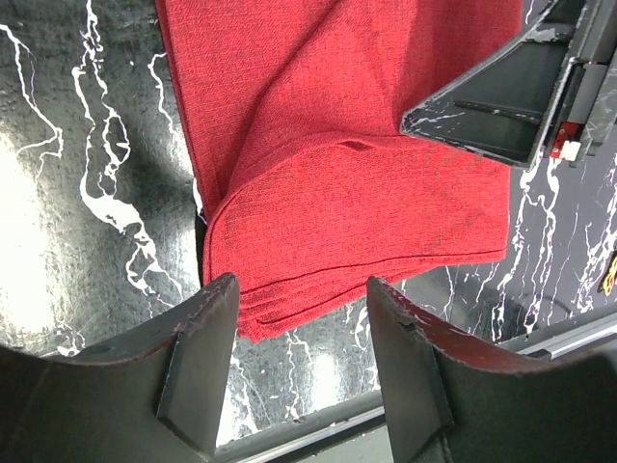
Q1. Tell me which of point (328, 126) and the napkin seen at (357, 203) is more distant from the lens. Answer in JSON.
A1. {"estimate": "napkin seen at (357, 203)"}

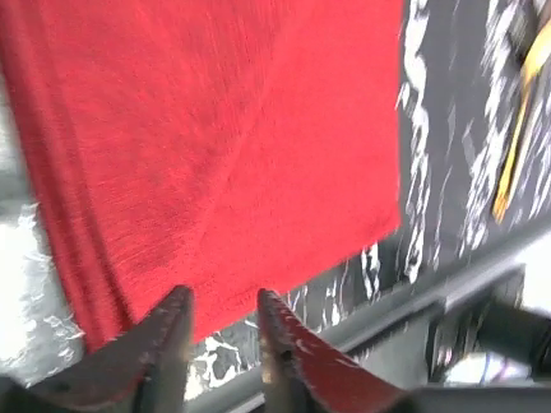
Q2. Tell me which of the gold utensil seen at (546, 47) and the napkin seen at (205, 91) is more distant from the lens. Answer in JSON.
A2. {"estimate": "gold utensil"}

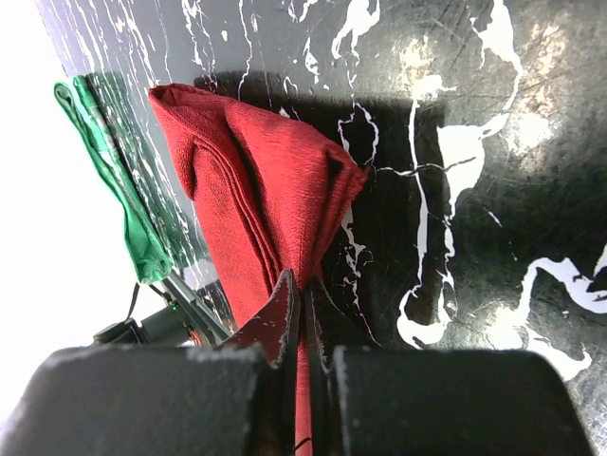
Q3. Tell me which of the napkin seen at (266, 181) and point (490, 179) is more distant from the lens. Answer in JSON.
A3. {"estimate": "napkin seen at (266, 181)"}

